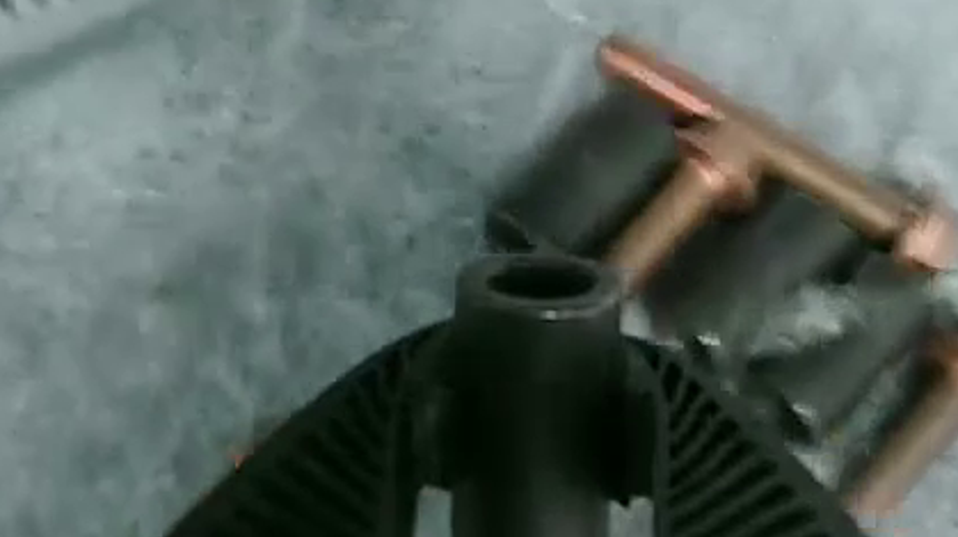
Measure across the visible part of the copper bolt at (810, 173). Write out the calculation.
Actual size ≈ 7.6 cm
Endpoints: (597, 61), (957, 251)
Size in pixels = √((957 - 597)² + (251 - 61)²) = 407 px
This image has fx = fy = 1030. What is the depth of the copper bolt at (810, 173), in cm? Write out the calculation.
Depth = focal length · actual size / size in pixels = 1030 · 7.6 / 407 = 19.2 cm
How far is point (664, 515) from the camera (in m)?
0.094
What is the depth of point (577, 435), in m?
0.108
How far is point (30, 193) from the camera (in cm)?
17.1
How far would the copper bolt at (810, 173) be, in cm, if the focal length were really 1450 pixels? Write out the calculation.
Depth = focal length · actual size / size in pixels = 1450 · 7.6 / 407 = 27.1 cm
